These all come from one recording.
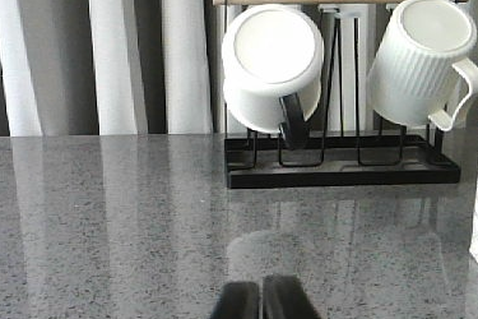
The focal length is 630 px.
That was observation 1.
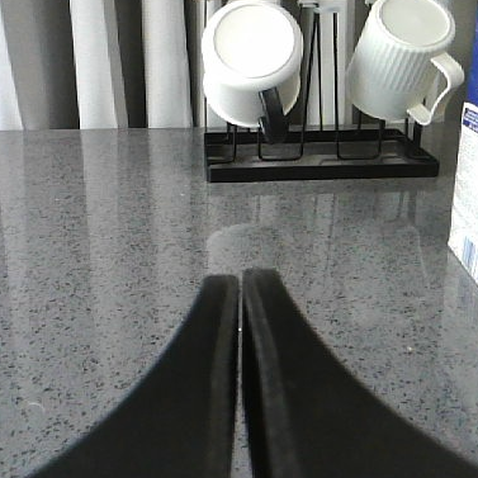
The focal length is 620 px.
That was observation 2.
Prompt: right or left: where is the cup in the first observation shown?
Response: right

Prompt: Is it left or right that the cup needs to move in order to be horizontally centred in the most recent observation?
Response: left

